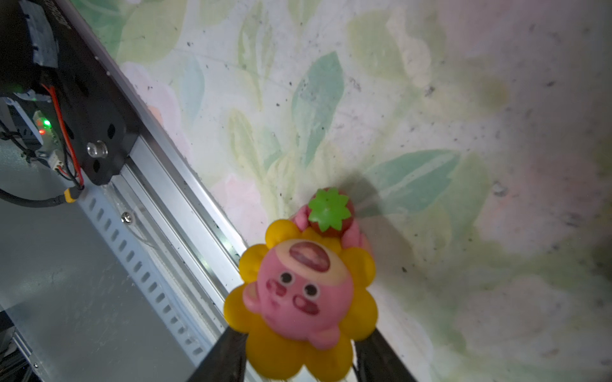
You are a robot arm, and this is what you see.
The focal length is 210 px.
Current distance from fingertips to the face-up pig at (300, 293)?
About 3.5 cm.
